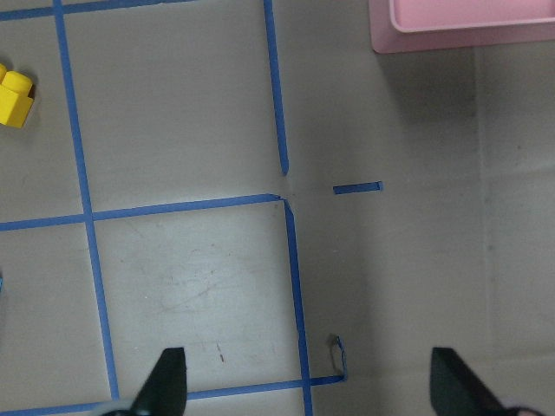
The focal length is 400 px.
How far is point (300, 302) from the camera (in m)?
0.50
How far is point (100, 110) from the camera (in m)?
0.47
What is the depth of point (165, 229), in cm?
48.6
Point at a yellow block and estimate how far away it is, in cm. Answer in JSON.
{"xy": [13, 97], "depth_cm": 43.8}
